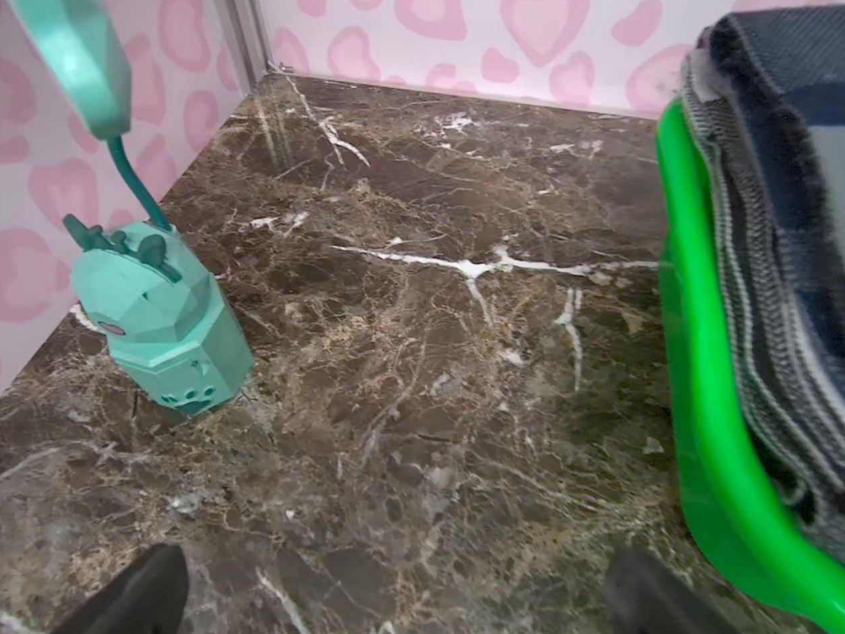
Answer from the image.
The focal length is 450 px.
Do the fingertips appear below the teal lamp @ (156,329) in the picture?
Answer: yes
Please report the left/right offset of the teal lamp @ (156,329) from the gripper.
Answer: left by 10.9 centimeters
